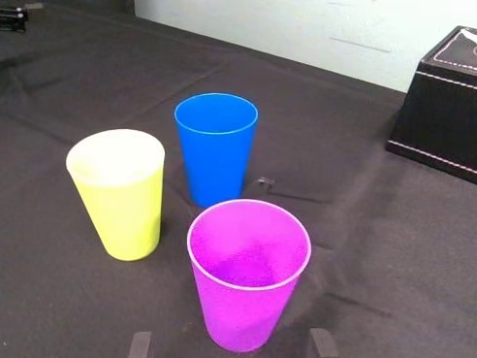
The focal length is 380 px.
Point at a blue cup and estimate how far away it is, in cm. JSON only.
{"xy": [216, 122], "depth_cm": 33.0}
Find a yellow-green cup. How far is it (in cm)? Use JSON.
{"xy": [115, 166], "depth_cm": 28.2}
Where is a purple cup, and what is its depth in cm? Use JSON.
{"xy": [248, 247], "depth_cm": 24.3}
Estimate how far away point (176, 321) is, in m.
0.257
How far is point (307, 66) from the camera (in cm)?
55.2
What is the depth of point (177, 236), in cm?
31.3
